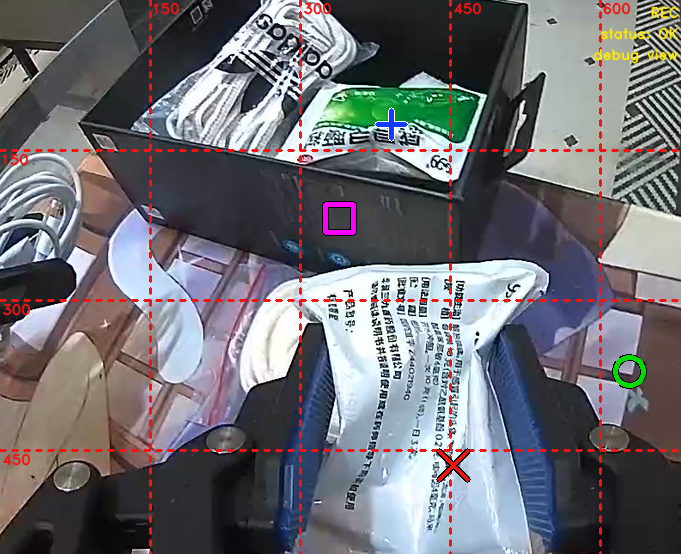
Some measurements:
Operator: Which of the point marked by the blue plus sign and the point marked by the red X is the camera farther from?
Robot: The point marked by the blue plus sign
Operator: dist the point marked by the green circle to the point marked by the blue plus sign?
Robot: 5.4 inches
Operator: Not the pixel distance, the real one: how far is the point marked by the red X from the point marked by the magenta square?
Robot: 4.2 inches
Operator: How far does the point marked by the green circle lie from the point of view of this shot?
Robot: 7.2 inches
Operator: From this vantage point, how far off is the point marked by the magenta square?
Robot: 7.4 inches
